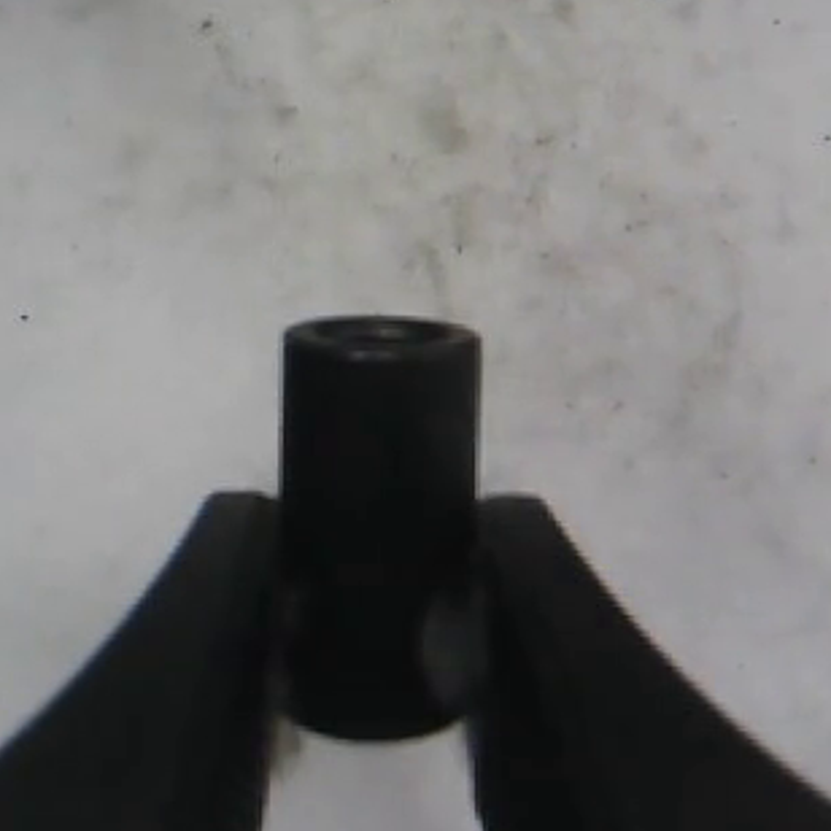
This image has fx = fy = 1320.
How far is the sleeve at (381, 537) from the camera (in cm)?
11.2
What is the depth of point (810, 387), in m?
0.390
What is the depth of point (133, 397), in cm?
34.7
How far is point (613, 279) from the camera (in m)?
0.383
